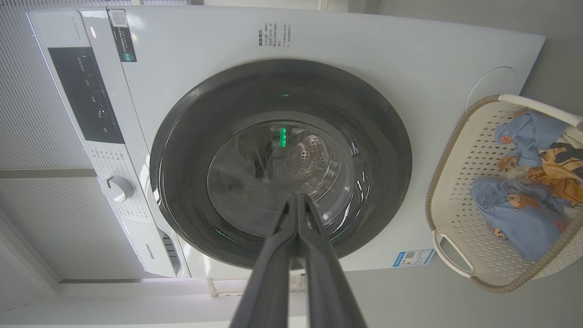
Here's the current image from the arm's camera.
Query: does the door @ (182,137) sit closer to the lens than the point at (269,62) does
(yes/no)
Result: No.
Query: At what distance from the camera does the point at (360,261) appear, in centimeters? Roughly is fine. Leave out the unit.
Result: 62
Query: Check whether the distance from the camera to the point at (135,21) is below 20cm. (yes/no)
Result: No.
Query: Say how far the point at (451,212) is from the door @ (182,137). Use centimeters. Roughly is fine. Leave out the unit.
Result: 57
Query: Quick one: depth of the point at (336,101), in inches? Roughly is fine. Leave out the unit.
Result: 13
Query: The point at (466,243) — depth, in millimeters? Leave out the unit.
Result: 446
